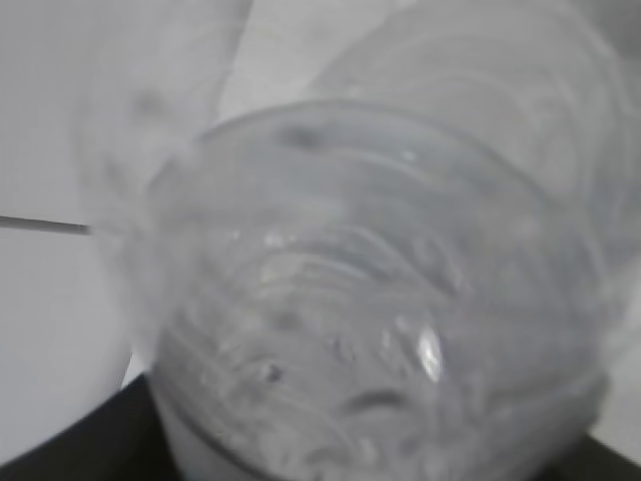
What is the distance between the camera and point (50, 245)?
0.340 metres

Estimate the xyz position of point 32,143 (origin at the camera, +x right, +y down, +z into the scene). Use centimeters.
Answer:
(-18.2, -5.1, 31.4)

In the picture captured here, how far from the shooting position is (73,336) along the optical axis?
374 millimetres

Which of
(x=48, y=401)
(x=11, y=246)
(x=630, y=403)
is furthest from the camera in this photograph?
(x=48, y=401)

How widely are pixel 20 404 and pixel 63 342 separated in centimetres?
5.2

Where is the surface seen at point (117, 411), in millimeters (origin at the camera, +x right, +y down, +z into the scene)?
(-33, 30, 80)

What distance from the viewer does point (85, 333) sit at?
1.248 feet

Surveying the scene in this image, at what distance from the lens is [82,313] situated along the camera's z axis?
373mm

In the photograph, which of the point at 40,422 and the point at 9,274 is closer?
the point at 9,274

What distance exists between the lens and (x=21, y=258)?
1.080 feet

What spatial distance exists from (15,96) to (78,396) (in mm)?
233

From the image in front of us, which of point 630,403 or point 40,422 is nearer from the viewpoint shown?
point 630,403

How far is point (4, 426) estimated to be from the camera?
0.358 metres

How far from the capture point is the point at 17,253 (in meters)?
0.327

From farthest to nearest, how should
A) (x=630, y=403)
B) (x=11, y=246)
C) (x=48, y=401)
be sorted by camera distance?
(x=48, y=401) → (x=11, y=246) → (x=630, y=403)

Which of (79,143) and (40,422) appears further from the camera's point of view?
(40,422)

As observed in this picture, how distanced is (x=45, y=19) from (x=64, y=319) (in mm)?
205

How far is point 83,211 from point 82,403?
0.163 m

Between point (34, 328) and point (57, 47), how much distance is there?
19.2 centimetres

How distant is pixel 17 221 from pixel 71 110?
0.262 ft

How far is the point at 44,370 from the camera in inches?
14.42

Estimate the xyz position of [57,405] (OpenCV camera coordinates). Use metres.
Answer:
(-0.203, 0.140, 0.383)

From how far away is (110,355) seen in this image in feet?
1.320
